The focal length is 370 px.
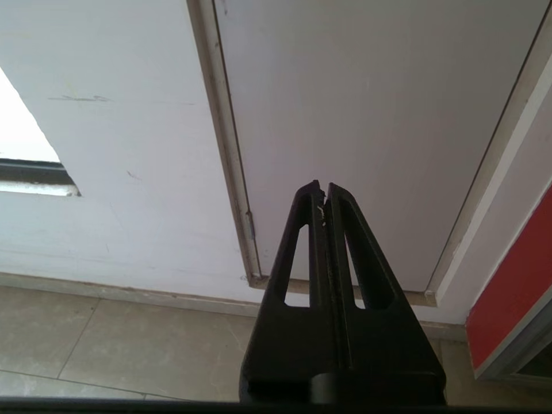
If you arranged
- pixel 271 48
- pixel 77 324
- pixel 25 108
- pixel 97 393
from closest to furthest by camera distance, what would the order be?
pixel 271 48 < pixel 25 108 < pixel 97 393 < pixel 77 324

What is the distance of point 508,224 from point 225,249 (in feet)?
2.33

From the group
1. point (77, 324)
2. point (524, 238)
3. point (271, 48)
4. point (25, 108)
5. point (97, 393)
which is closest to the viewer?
point (271, 48)

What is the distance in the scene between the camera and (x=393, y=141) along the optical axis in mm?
757

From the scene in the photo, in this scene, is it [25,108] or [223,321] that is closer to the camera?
[25,108]

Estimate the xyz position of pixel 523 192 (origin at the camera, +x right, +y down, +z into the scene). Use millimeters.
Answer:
(505, -29, 740)

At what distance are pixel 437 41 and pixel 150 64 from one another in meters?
0.51

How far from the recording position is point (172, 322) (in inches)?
50.99

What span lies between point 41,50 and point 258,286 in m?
0.81

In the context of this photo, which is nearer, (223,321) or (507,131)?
(507,131)

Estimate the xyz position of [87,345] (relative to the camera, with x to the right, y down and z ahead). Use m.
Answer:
(-0.628, 0.466, 1.275)

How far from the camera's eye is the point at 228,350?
1.21 m

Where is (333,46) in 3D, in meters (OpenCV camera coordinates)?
(0.100, -0.277, 0.645)

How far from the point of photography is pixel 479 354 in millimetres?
964

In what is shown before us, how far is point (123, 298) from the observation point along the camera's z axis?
4.454 feet

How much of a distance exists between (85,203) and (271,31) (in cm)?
69.9

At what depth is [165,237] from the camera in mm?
1080

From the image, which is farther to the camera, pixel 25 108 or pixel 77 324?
pixel 77 324

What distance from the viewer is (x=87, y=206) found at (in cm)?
104.6

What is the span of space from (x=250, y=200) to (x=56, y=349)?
893 millimetres

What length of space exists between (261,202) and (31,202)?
2.179 feet

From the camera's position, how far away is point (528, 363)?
0.88m

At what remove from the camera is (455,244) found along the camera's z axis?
3.046 ft
